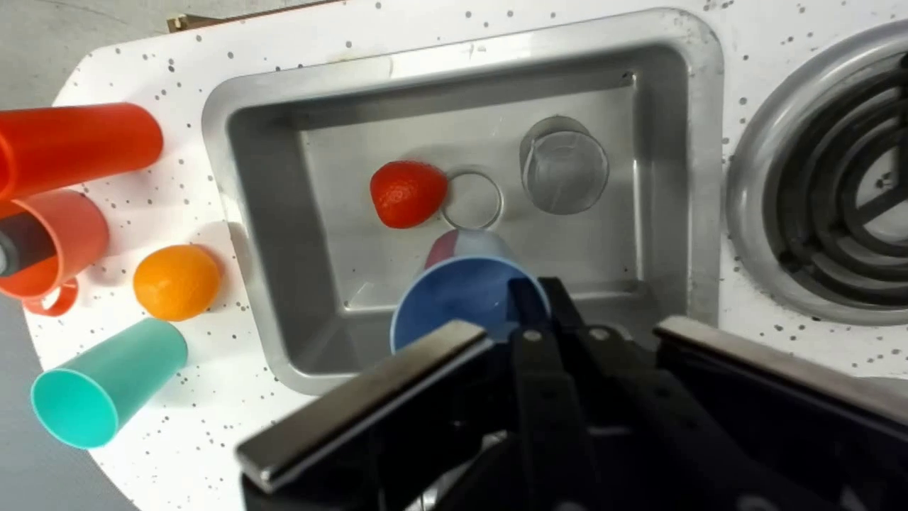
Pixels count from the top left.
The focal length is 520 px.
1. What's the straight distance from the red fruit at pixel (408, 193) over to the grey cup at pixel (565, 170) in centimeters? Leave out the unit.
9.3
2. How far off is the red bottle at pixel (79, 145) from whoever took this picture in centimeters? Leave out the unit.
23.1
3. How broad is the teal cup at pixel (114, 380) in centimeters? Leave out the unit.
4.4
